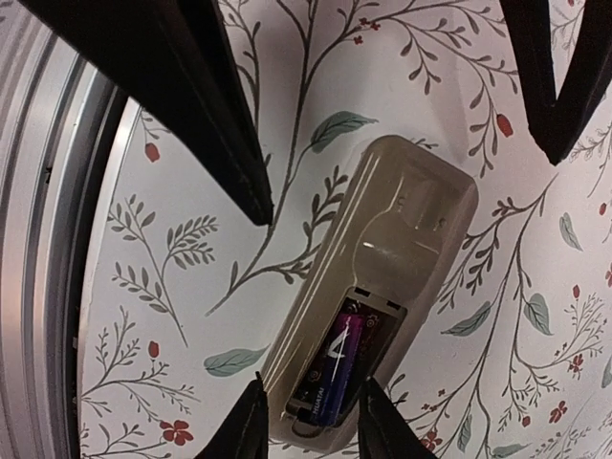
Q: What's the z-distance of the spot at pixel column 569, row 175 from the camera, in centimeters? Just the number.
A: 12.9
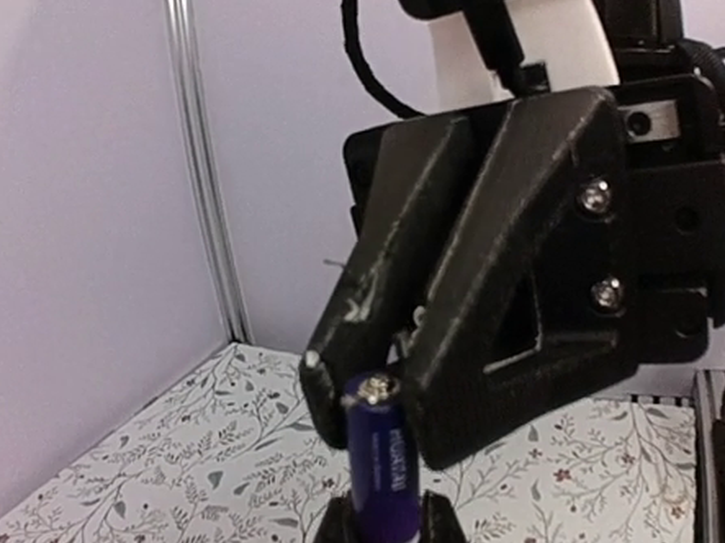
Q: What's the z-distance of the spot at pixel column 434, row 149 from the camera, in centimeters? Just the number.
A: 11.0
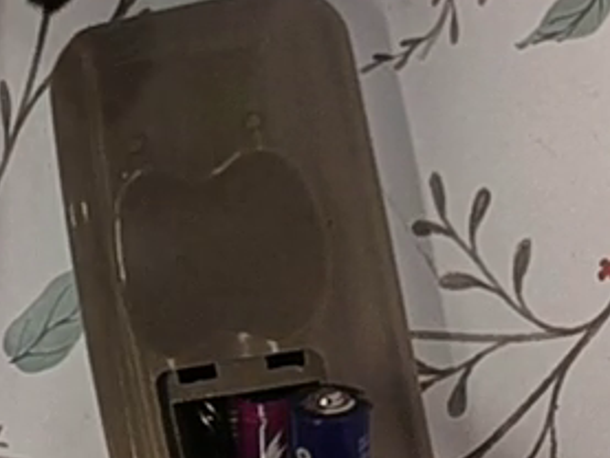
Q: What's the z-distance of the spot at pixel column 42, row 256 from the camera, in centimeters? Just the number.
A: 13.1
